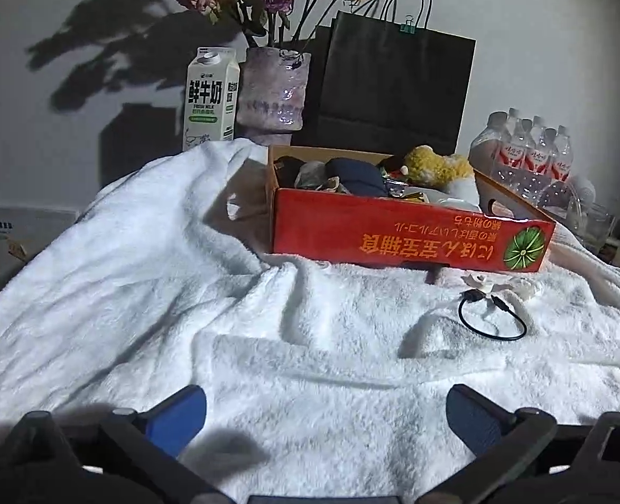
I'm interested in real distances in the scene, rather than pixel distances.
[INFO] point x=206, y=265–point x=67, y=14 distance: 0.829 m.
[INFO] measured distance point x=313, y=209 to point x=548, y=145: 0.648 m.
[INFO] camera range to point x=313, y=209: 0.360 m.
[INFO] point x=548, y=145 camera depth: 0.716 m.
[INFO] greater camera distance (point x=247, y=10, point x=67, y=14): Point x=67, y=14.
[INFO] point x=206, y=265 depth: 0.365 m.
